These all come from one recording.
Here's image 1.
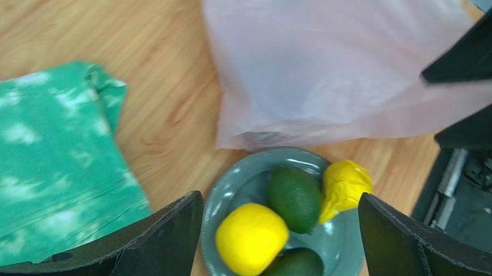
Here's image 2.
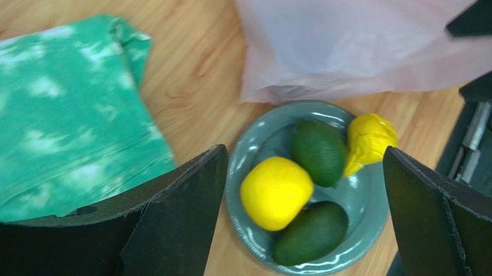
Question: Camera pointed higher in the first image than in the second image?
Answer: Yes

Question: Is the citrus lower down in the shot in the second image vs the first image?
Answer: No

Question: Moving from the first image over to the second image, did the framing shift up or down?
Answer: Down

